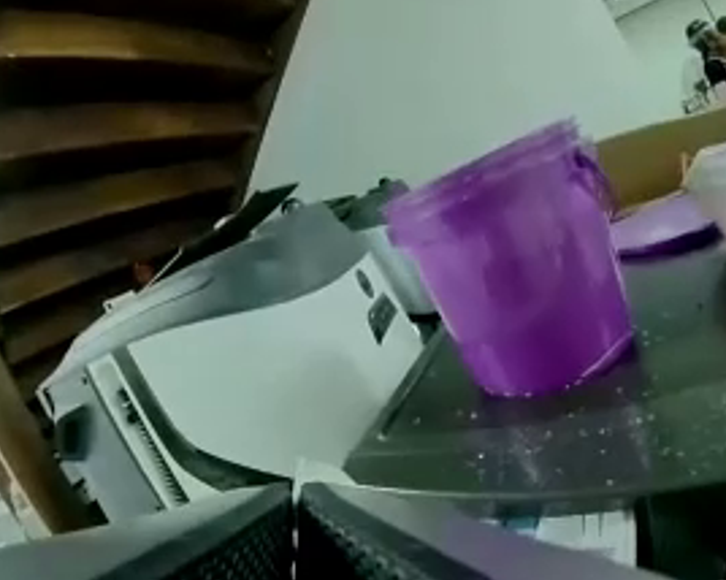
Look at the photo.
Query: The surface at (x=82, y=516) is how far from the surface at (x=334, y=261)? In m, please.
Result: 1.295 m
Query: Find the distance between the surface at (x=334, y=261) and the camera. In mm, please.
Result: 636 mm
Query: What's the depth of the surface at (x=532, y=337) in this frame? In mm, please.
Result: 272 mm
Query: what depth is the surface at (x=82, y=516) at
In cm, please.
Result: 108.9 cm
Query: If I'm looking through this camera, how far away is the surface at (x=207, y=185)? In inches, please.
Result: 67.0 in
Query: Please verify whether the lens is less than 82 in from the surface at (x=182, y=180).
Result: yes
